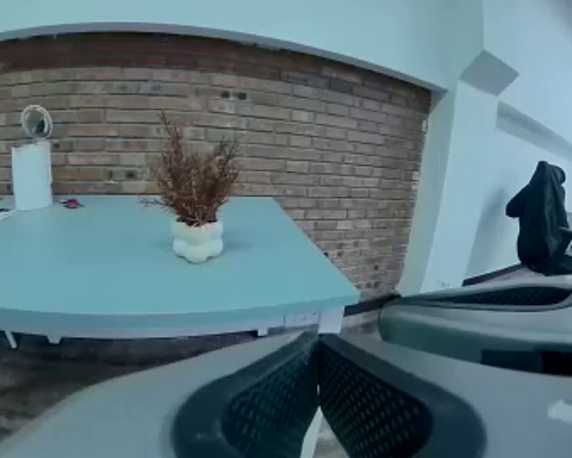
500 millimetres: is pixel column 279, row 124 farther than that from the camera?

Yep.

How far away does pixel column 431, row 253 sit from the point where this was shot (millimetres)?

It's roughly 1326 millimetres from the lens.

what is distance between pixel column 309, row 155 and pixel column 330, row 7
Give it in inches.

approx 26.2 inches

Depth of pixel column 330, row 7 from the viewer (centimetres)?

The depth is 84.1 centimetres.

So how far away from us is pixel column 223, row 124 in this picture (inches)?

About 40.3 inches.

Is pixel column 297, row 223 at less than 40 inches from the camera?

Nope.

